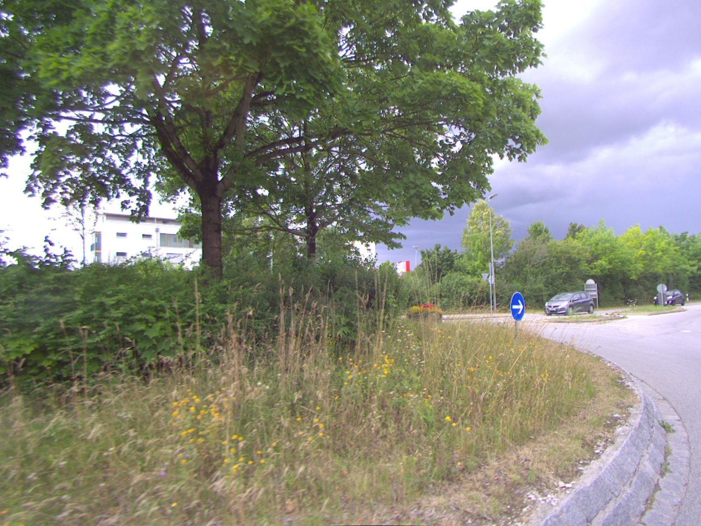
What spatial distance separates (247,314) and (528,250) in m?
34.6

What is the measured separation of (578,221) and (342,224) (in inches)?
1429

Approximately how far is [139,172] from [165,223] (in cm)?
6785

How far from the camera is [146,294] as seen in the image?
195 inches

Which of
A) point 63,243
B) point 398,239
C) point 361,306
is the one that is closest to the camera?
point 63,243

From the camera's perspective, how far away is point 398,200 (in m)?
5.54

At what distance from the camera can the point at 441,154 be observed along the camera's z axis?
551 centimetres

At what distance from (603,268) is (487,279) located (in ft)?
61.5

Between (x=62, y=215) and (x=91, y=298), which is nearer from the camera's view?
(x=91, y=298)

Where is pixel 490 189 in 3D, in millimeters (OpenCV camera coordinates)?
(10207, -5140, 30740)

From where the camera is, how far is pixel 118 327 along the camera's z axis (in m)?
4.56

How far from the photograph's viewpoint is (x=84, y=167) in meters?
8.50

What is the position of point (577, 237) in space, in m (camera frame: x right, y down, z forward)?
(18.91, -2.02, 34.60)

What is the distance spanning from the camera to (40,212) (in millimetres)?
13107

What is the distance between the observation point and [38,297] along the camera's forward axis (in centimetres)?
453

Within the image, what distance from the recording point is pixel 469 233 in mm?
33105

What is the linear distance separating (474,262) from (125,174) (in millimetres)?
27670

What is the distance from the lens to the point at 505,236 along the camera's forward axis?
36538mm

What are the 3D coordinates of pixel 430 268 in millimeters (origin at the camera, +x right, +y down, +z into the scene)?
(6480, 442, 34485)

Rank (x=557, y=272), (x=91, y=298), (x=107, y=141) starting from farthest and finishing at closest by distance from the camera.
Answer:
(x=557, y=272) → (x=107, y=141) → (x=91, y=298)

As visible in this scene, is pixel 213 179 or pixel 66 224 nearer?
pixel 213 179

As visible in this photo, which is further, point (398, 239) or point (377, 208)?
point (398, 239)

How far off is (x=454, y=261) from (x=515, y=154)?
29954 millimetres
